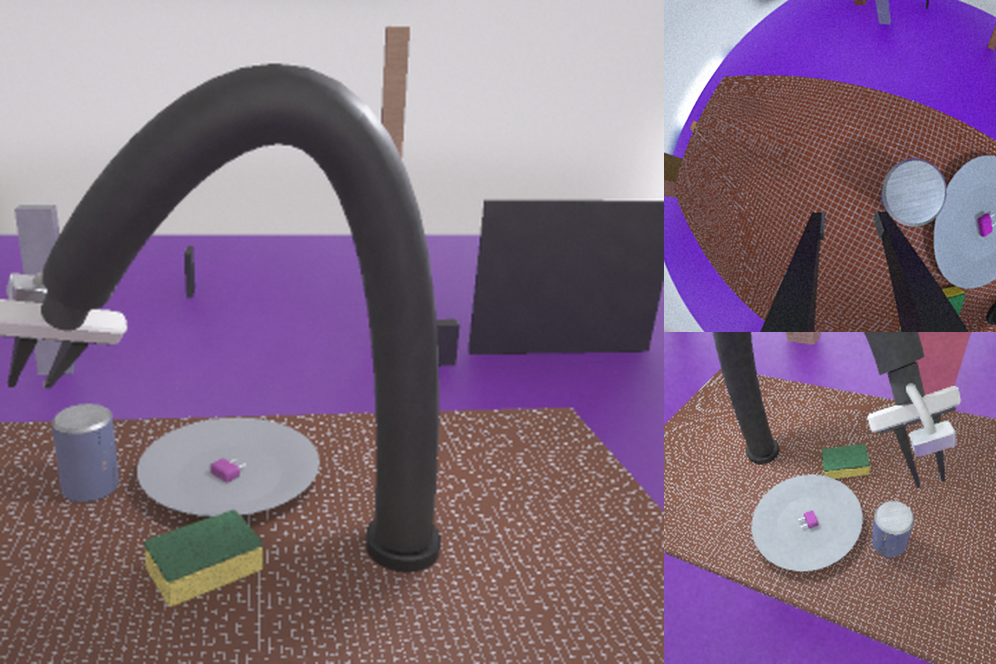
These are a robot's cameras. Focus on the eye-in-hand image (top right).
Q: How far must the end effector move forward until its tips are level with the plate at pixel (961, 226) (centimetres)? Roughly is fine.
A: 7 cm
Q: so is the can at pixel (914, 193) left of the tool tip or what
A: No
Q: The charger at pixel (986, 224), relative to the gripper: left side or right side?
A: Right
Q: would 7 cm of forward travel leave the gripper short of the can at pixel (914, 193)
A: No
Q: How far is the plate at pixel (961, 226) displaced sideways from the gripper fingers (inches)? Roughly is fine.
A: Right by 8 in
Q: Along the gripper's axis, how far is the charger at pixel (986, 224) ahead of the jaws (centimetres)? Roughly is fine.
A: 4 cm
